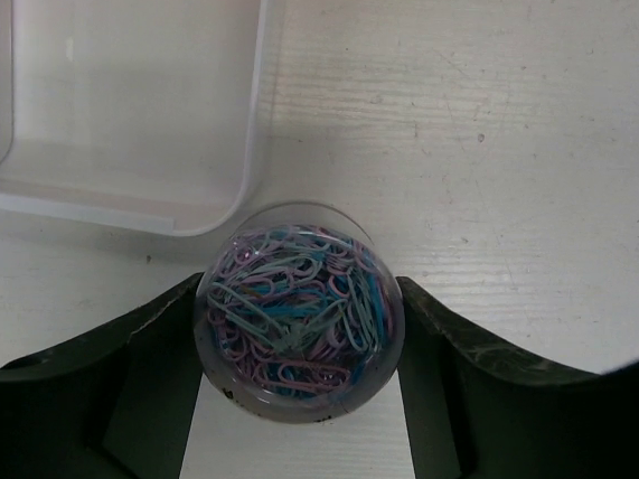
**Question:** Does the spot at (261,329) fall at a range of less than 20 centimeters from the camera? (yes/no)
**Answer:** Yes.

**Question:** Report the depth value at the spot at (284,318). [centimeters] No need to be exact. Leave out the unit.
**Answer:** 12

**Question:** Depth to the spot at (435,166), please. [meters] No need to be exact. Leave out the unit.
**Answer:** 0.16

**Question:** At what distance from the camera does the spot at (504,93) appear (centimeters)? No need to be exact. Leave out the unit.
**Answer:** 16

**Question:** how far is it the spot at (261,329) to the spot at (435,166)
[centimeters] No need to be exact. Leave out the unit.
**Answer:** 9

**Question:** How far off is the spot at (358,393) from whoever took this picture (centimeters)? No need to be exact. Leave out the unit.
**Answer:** 12

